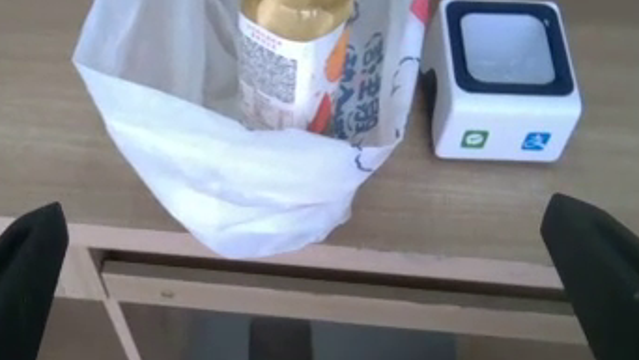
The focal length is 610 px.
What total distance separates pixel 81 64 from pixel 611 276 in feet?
1.124

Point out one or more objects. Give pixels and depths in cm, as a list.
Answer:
- drink bottle (290, 12): 36.1 cm
- bag (228, 161): 36.8 cm
- scanner (505, 77): 46.8 cm

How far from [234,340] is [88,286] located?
2.087 ft

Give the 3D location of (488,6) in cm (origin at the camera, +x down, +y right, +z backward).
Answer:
(-13.1, 12.7, -50.3)

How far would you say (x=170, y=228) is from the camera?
420 millimetres

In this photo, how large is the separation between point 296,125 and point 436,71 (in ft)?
0.438

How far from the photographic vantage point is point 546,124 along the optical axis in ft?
1.535

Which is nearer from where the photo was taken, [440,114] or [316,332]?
[440,114]

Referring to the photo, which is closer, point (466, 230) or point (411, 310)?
point (466, 230)

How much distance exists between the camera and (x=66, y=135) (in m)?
0.465

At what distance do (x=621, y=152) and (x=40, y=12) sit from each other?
51.5 centimetres

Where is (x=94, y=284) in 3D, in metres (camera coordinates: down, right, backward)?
(0.092, -0.199, -0.517)

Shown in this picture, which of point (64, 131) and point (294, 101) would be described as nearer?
point (294, 101)

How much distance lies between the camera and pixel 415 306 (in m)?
0.517

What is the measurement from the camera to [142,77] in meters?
0.427

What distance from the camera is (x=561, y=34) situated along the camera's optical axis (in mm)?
494

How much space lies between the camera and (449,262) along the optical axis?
1.435ft

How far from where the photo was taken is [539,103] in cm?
46.0
